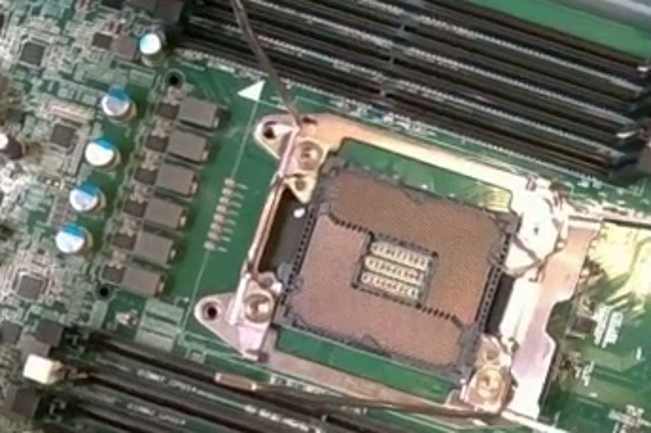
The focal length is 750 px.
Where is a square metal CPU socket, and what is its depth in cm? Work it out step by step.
Location: (398, 267)
Opposite edges: (301, 240), (492, 299)
Size in the image = √((492 − 301)² + (299 − 240)²) = 200 px
Physical size ≈ 5.8 cm
Distance from the camera = focal length × physical size / size in the image = 750 × 5.8 / 200 = 21.8 cm
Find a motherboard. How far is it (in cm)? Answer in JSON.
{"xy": [474, 328], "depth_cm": 21.6}
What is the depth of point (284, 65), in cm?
21.9
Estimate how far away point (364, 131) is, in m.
0.221
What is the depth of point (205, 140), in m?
0.215
